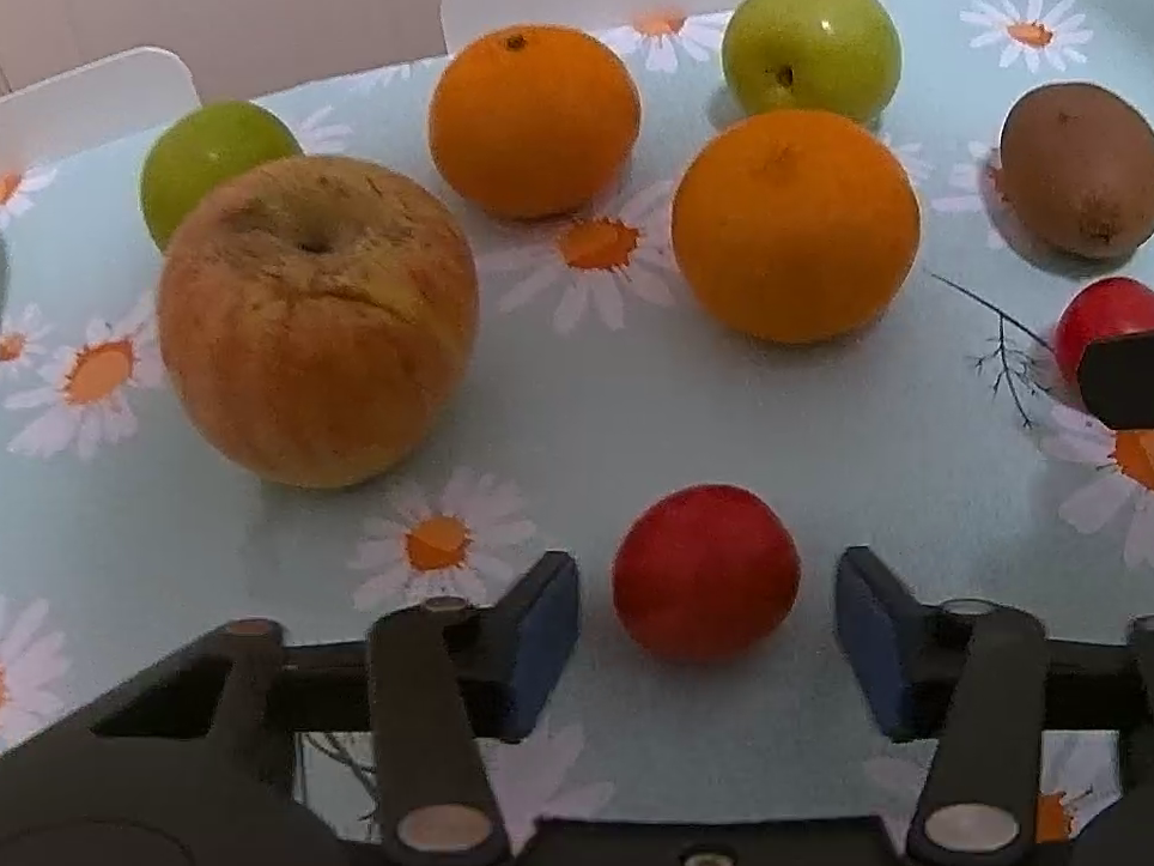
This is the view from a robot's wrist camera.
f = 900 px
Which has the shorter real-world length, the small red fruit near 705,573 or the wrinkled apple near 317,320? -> the small red fruit
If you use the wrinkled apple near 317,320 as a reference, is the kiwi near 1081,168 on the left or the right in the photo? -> right
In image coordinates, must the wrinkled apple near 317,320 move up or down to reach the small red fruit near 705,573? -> down
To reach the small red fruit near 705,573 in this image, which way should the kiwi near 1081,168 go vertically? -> down
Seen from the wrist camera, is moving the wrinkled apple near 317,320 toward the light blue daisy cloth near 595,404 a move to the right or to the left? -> right
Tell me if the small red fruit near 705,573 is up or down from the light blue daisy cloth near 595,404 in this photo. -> down
